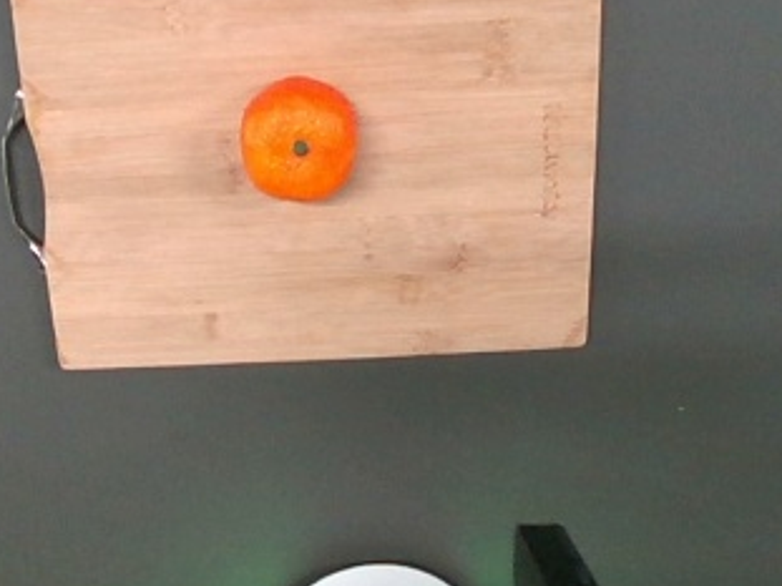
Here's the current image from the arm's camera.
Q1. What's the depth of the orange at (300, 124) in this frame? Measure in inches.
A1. 20.0 in.

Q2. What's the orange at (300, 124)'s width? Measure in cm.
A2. 6.1 cm.

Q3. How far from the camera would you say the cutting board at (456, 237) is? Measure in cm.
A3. 58.3 cm.

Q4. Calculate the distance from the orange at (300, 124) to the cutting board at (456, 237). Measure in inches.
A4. 5.3 in.

